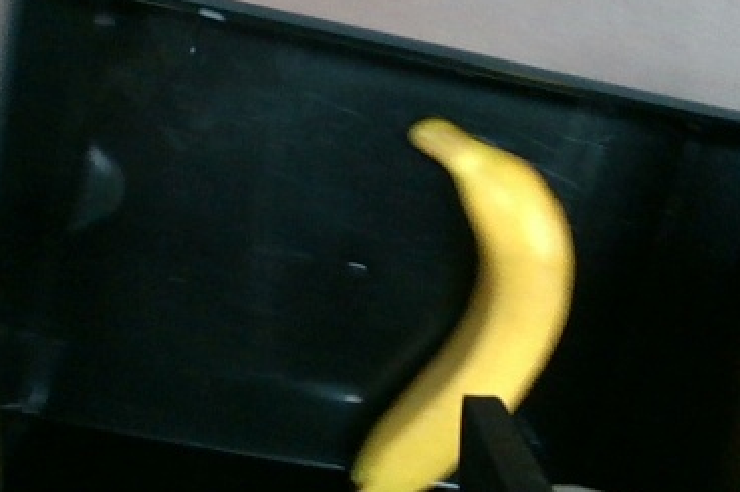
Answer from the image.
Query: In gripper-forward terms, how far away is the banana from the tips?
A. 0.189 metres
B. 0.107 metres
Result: A.
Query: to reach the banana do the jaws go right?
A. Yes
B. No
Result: A.
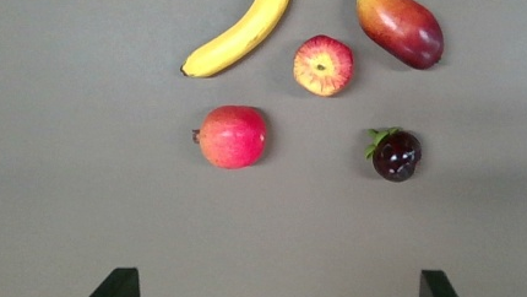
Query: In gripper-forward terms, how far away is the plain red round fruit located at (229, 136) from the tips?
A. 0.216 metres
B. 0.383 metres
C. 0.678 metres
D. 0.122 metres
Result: B.
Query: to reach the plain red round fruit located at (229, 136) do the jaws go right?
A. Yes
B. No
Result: B.
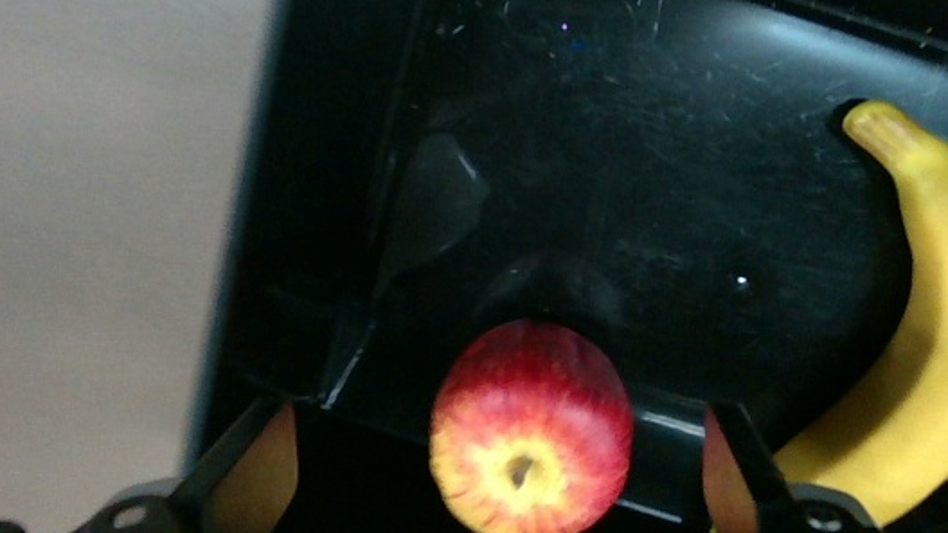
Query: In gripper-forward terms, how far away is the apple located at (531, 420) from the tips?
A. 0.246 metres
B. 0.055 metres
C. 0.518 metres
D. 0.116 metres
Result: B.
